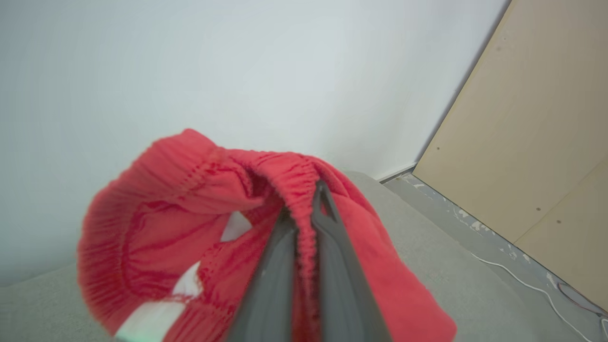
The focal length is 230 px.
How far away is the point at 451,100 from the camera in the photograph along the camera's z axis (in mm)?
1086

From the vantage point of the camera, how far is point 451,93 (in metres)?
1.05

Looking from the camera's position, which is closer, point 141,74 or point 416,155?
point 141,74

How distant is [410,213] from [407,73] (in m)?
0.49

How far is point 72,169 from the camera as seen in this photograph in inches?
13.41

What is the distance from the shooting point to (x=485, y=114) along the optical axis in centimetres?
98.5

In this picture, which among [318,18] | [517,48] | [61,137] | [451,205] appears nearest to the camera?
[61,137]

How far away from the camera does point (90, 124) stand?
32.4cm

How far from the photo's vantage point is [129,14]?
285 millimetres

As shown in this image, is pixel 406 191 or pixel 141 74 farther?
pixel 406 191

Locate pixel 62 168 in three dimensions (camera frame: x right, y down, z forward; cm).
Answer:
(-36.8, -1.7, 33.1)

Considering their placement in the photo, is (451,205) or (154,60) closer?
(154,60)

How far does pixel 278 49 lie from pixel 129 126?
0.29 metres

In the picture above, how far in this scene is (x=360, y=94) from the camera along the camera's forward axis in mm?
659

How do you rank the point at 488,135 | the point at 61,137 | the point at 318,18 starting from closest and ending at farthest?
the point at 61,137, the point at 318,18, the point at 488,135

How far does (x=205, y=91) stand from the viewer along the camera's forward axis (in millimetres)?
400

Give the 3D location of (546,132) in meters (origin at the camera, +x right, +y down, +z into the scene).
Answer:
(0.935, -0.182, 0.838)

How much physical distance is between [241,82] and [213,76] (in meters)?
0.06

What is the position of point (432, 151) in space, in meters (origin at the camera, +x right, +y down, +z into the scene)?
(0.681, -0.151, 1.206)

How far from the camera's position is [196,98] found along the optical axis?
1.305ft

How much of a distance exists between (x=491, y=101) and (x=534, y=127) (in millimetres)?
189

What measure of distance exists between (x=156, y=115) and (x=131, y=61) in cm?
8.5

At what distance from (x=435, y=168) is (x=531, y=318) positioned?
941 millimetres
